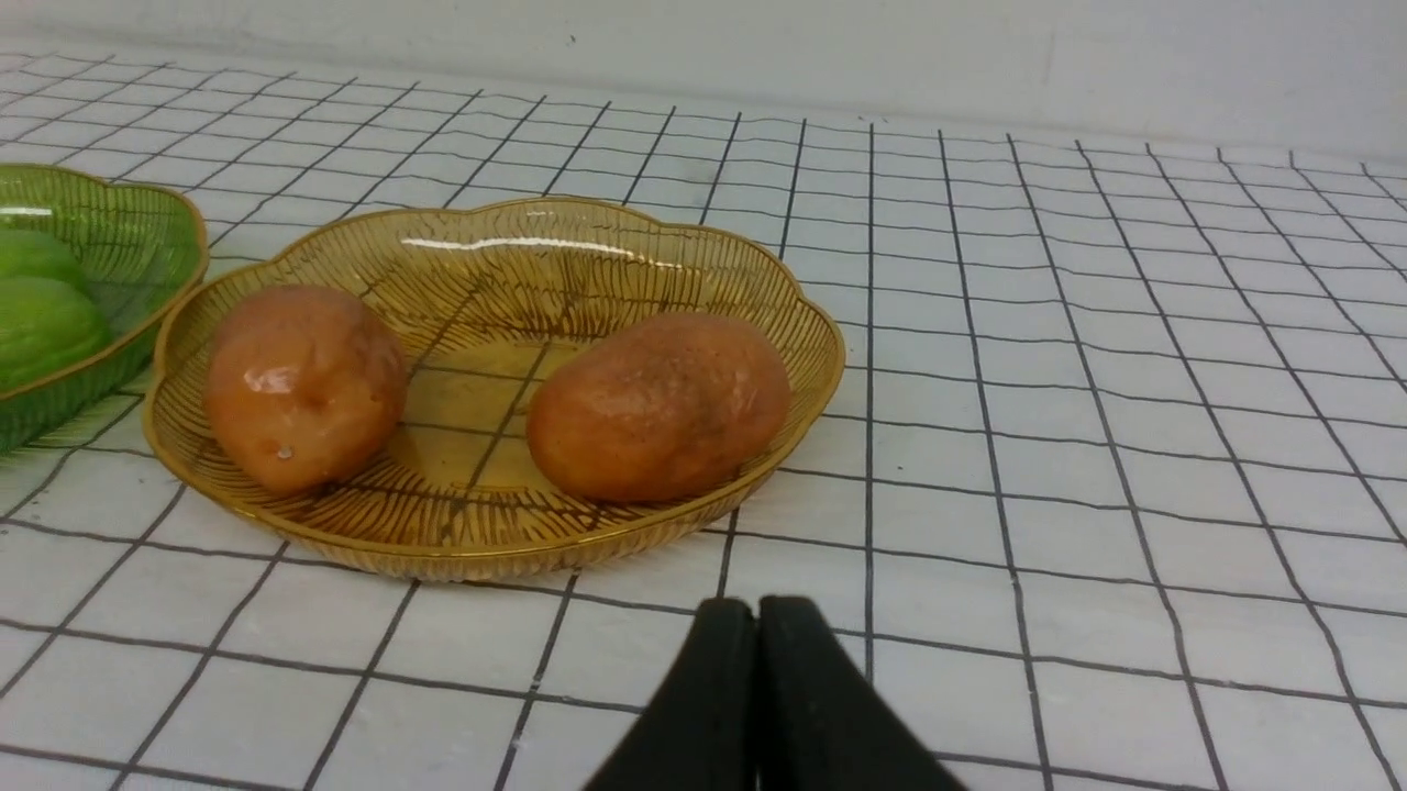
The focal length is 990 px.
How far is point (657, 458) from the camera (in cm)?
32.6
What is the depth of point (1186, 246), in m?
0.575
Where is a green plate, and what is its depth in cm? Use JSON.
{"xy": [129, 226], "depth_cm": 47.0}
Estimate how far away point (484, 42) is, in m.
0.755
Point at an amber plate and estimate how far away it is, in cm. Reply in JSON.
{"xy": [500, 283], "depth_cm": 46.7}
